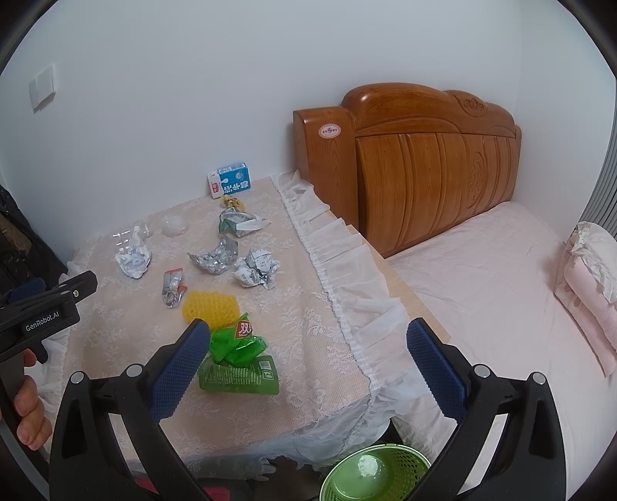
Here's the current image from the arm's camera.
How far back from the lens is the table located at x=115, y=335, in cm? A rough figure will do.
Measured from the camera, the table located at x=115, y=335 is 29 centimeters away.

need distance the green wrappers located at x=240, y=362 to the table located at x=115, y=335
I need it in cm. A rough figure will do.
A string stretched from the green wrappers located at x=240, y=362 to the table located at x=115, y=335 would measure 26 centimeters.

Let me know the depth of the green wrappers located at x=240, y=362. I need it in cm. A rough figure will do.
The camera is separated from the green wrappers located at x=240, y=362 by 26 centimeters.

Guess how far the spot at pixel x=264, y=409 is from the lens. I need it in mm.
From where the picture was taken, the spot at pixel x=264, y=409 is about 234 millimeters away.

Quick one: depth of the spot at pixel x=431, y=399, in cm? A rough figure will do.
The range from the camera to the spot at pixel x=431, y=399 is 47 centimeters.

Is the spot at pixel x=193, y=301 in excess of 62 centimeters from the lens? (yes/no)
No

